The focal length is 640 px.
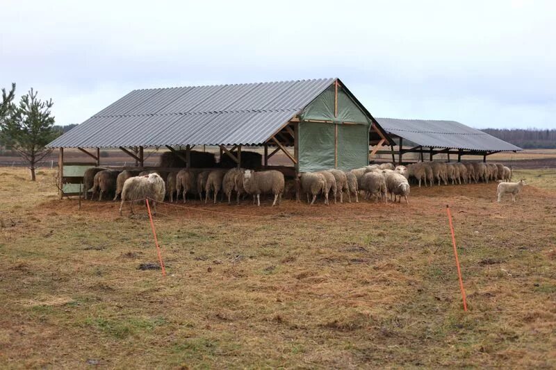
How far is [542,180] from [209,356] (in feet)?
124

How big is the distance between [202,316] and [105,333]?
1333 millimetres

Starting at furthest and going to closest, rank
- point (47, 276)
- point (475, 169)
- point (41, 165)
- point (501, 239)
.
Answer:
point (41, 165), point (475, 169), point (501, 239), point (47, 276)

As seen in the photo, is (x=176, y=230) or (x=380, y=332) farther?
(x=176, y=230)

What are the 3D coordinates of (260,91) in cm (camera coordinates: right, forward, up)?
(-70, 2620, 383)

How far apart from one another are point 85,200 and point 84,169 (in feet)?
8.34

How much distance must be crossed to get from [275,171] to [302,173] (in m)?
1.54

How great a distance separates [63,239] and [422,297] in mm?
9167

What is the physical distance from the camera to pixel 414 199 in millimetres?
24859

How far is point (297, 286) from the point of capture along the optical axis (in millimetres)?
10305

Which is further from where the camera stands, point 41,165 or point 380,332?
point 41,165

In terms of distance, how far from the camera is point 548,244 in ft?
45.1

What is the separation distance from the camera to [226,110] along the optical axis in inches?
988

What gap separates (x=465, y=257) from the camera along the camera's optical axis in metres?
12.4

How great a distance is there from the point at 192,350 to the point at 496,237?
9460 millimetres

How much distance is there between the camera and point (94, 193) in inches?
996

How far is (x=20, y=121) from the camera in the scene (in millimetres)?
36219

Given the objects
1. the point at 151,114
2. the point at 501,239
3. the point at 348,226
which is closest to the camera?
the point at 501,239

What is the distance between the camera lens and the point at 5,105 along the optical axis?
1458 centimetres

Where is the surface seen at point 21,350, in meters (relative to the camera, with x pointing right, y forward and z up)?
(-2.91, 7.29, -1.88)

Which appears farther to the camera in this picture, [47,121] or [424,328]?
[47,121]

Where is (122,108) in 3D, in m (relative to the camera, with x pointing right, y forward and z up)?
(-7.14, 29.47, 3.51)

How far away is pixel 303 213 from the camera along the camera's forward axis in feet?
65.0
